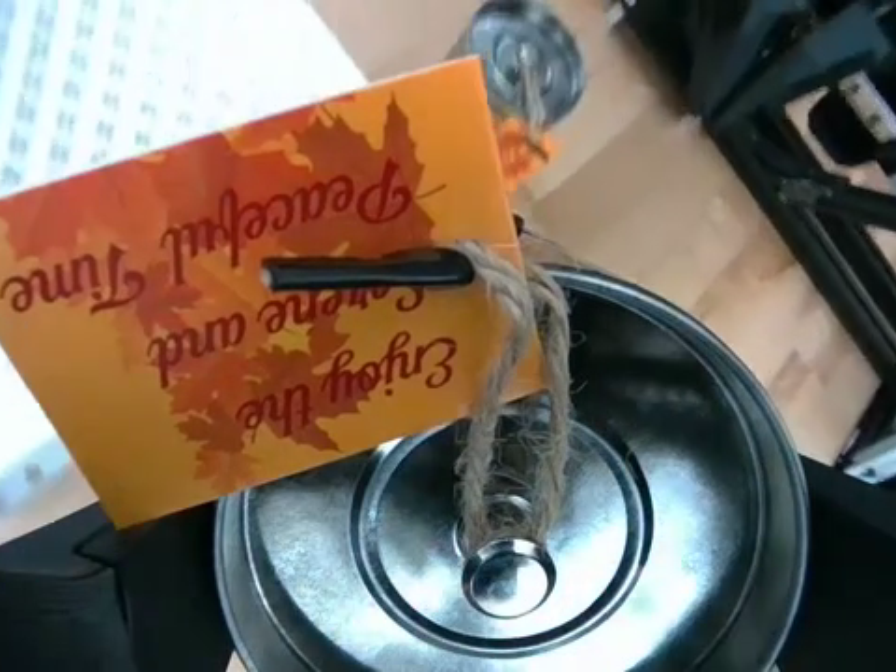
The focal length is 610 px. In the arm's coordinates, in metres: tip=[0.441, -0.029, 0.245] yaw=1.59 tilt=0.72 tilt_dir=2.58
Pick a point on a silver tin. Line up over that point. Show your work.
Silver tin: at (512, 514)
Going straight down, the gripper lands at: (488, 447)
Gap right in the picture: about -0.012 m (measured parallel to the ground, though from here the point appears right of the landing spot)
Gap up in the picture: about -0.011 m
Picture right, in the arm's axes = (cos(yaw), sin(yaw)) = (cos(1.59), sin(1.59)) = (-0.019, 1.000)
Picture up, in the arm's axes = (-sin(yaw), cos(yaw)) = (-1.000, -0.019)
Move = gap right * picture right + gap up * picture up = -0.012 * (-0.019, 1.000) + (-0.011) * (-1.000, -0.019) = (0.011, -0.012) m
New position = tip + move = (0.441, -0.029) + (0.011, -0.012) = (0.452, -0.041) m
Distance to move = sqrt(0.011^2 + (-0.012)^2) = 0.016 m
Lined up before moving (within 0.02 m)? 0.016 < 0.02, so yes
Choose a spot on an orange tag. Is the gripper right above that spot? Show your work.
Orange tag: at (234, 252)
Going straight down, the gripper lands at: (488, 447)
Gap right in the picture: about -0.051 m
Gap up in the picture: about 0.016 m
Picture right, in the arm's axes = (cos(yaw), sin(yaw)) = (cos(1.59), sin(1.59)) = (-0.019, 1.000)
Picture up, in the arm's axes = (-sin(yaw), cos(yaw)) = (-1.000, -0.019)
Move = gap right * picture right + gap up * picture up = -0.051 * (-0.019, 1.000) + 0.016 * (-1.000, -0.019) = (-0.015, -0.051) m
New position = tip + move = (0.441, -0.029) + (-0.015, -0.051) = (0.426, -0.080) m
Distance to move = sqrt((-0.015)^2 + (-0.051)^2) = 0.053 m
Lined up (within 0.02 m)? 0.053 >= 0.02, so no
